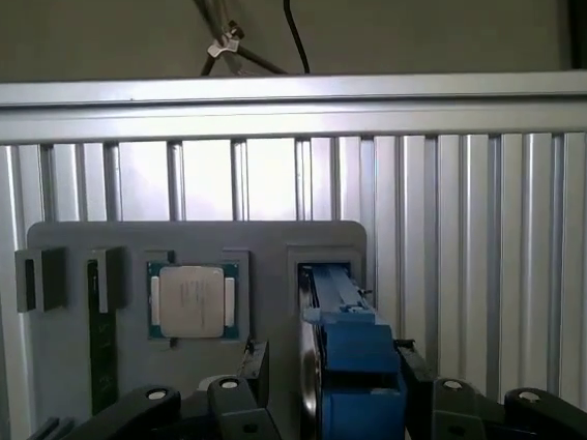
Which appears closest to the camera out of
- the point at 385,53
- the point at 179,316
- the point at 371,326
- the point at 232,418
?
the point at 232,418

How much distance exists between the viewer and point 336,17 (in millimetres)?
1033

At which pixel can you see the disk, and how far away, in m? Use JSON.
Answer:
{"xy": [355, 355], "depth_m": 0.106}

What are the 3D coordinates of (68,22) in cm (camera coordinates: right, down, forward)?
(-57.3, -50.5, 104.4)

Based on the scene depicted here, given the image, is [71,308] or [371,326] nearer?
[371,326]

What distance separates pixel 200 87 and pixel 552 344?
0.277m

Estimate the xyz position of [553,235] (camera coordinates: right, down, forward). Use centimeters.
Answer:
(16.6, 1.0, 25.5)

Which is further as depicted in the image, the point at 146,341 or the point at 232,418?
the point at 146,341

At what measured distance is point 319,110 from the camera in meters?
0.251

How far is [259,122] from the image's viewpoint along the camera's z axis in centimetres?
25.1

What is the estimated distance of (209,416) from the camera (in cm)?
9.2

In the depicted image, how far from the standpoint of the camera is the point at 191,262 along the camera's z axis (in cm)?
24.4

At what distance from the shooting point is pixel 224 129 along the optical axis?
25.1cm

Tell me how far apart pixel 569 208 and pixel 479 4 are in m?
1.004

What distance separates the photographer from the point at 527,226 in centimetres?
25.4

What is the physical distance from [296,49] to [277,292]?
2.975ft

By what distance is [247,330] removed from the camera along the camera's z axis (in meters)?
0.240

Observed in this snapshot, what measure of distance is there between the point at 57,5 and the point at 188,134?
3.533ft
